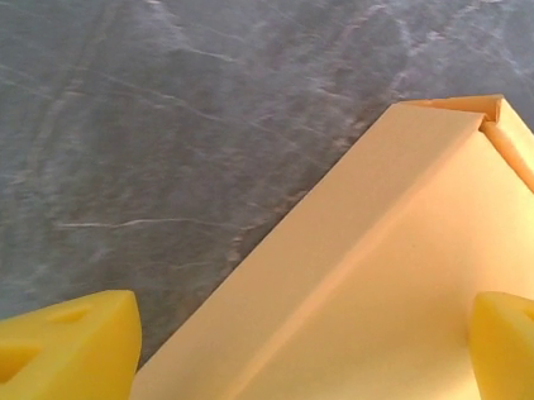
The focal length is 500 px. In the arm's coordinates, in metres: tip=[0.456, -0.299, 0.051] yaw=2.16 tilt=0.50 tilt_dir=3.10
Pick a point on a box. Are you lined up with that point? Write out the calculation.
Box: at (405, 257)
Spot straight below the gripper: (303, 314)
Gap right in the image ≈ 0.018 m
Gap up in the image ≈ 0.011 m
Image right, in the arm's axes = (cos(yaw), sin(yaw)) = (cos(2.16), sin(2.16)) = (-0.556, 0.831)
Image up, in the arm's axes = (-sin(yaw), cos(yaw)) = (-0.831, -0.556)
Move = gap right · image right + gap up · image up = 0.018 · (-0.556, 0.831) + 0.011 · (-0.831, -0.556) = (-0.019, 0.009) m
Target = tip + move = (0.456, -0.299) + (-0.019, 0.009) = (0.437, -0.290) m
Length of the move = √((-0.019)² + 0.009²) = 0.021 m
Lined up (within 0.02 m)? 0.021 ≥ 0.02, so no
